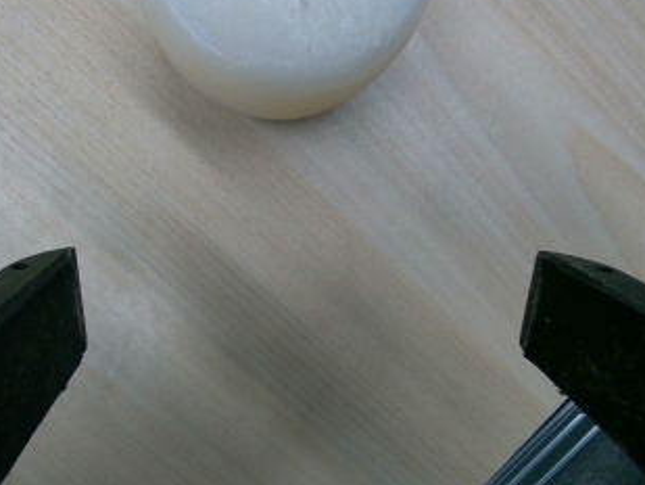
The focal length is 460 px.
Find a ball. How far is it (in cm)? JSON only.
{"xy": [287, 40], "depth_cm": 9.2}
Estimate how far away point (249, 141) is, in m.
0.13
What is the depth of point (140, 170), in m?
0.13
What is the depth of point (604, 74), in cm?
13.4
